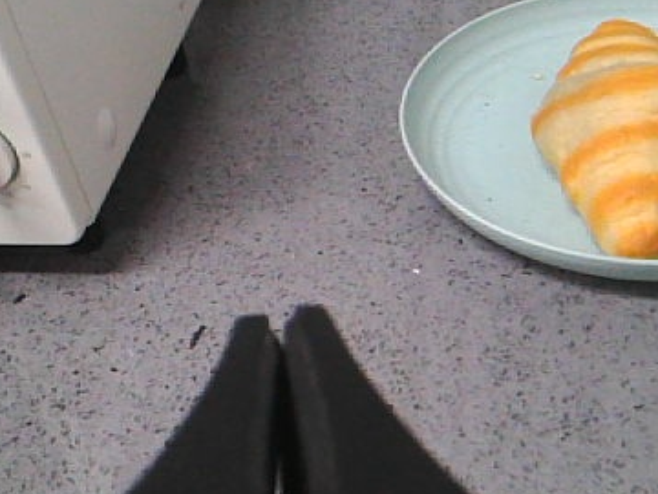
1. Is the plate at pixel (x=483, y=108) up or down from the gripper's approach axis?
down
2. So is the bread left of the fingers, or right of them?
right
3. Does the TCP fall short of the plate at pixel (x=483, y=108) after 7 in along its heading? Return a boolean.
true
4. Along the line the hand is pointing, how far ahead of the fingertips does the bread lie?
approximately 8.9 in
